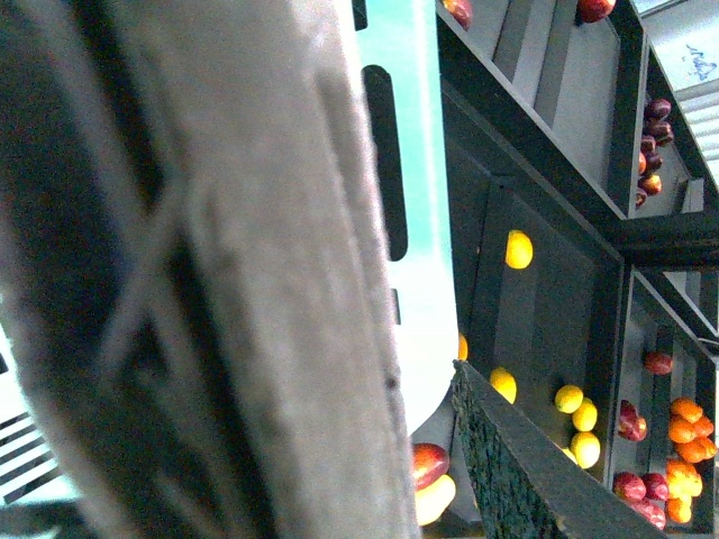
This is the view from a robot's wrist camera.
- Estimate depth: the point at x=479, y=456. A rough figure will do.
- Approx. 84mm.
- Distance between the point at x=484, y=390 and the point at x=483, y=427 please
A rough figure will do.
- Approx. 8mm.
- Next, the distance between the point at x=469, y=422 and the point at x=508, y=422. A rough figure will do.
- Approx. 13mm.
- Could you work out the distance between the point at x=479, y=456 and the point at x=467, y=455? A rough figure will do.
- Approx. 6mm.
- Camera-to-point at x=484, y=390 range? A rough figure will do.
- Approx. 88mm.
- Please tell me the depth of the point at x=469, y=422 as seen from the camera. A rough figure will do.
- Approx. 89mm.
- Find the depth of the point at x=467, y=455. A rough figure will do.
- Approx. 90mm.
